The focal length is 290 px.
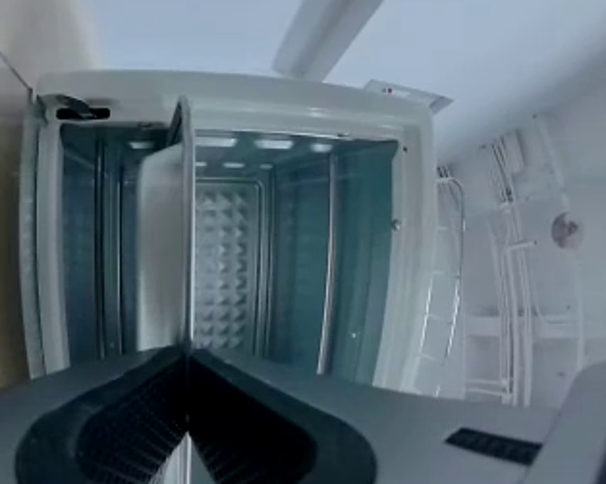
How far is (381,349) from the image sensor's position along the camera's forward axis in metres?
0.223

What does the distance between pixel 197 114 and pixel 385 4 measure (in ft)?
3.226

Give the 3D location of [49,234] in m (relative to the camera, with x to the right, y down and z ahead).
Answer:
(-0.121, 0.000, 0.105)

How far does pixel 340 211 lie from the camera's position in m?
0.261

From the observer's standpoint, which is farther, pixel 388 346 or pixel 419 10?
pixel 419 10

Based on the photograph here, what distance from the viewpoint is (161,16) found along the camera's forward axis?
0.759 m

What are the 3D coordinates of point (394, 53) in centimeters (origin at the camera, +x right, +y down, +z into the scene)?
(39.9, -69.6, 103.2)

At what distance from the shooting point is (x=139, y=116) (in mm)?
125

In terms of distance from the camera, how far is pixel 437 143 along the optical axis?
77.60 inches

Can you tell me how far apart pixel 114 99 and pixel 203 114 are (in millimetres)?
49

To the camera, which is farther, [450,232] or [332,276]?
[450,232]

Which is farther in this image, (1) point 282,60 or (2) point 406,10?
(1) point 282,60

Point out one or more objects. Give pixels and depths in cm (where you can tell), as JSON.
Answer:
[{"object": "tray", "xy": [188, 261]}, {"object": "open oven", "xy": [342, 230], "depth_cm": 26.2}]

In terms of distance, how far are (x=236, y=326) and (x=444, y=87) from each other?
1.483m

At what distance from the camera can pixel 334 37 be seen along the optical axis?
3.318 ft

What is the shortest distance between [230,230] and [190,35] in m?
0.985

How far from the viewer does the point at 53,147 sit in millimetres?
103

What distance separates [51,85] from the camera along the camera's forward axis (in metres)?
0.091
